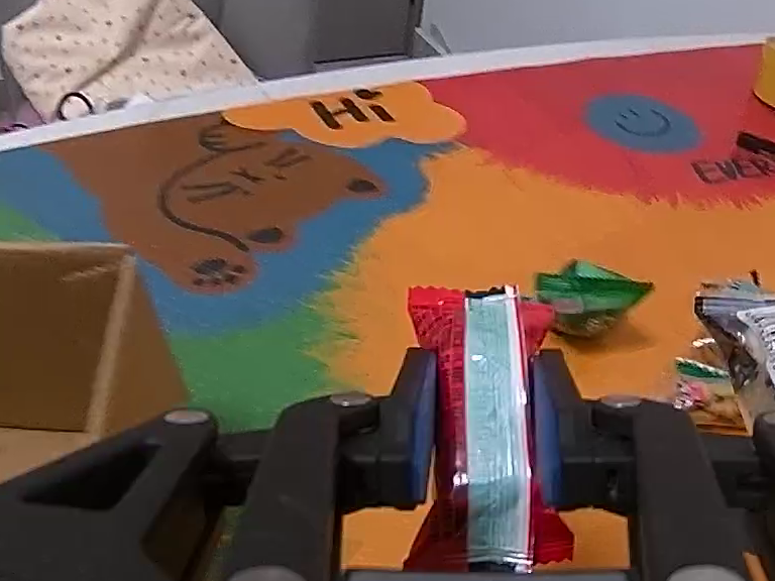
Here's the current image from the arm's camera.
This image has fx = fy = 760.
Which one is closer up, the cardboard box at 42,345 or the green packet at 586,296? the cardboard box
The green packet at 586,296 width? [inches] 1.7 in
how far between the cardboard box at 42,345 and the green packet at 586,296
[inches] 9.2 in
